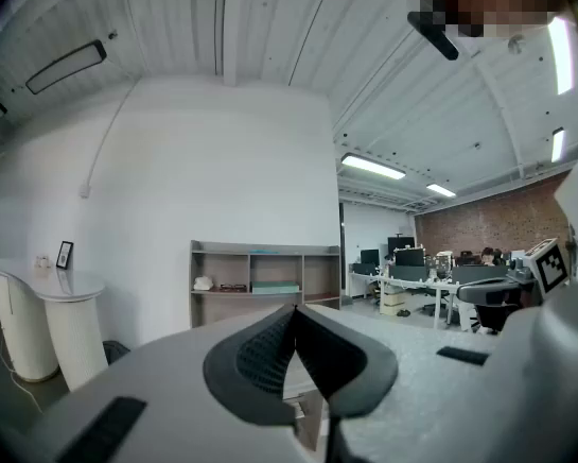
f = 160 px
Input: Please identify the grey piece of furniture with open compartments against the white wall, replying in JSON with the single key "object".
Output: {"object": "shelf unit"}
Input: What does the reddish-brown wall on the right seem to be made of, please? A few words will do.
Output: It seems to be brick.
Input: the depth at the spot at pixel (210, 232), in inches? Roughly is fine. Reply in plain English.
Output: It's roughly 36 in from the lens.
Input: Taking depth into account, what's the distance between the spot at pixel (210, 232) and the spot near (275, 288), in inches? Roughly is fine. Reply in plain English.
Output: I get 20 in.
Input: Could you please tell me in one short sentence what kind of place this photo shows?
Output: It shows an indoor office or workspace with desks and white walls.
